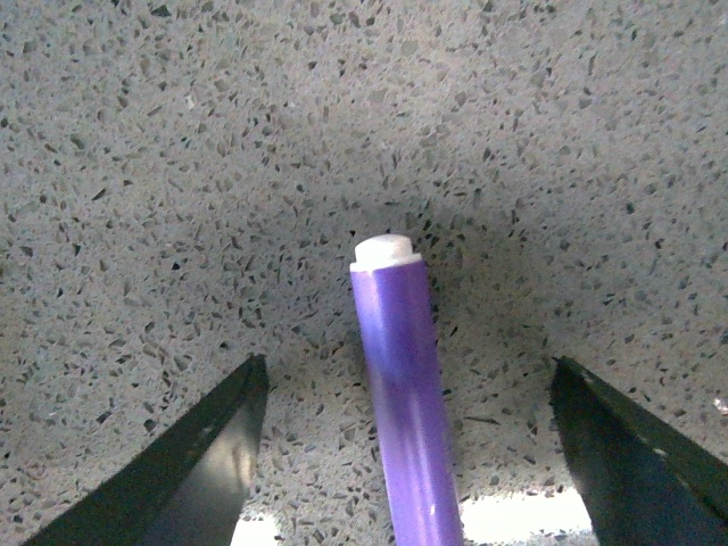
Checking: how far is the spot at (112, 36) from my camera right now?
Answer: 4 inches.
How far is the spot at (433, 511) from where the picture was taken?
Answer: 4 inches.
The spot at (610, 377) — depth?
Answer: 4 inches.
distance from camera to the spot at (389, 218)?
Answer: 4 inches.
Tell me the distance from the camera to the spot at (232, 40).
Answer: 4 inches.
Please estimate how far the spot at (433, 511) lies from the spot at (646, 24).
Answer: 5 inches.
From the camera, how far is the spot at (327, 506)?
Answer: 4 inches.
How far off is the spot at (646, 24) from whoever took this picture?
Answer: 4 inches.
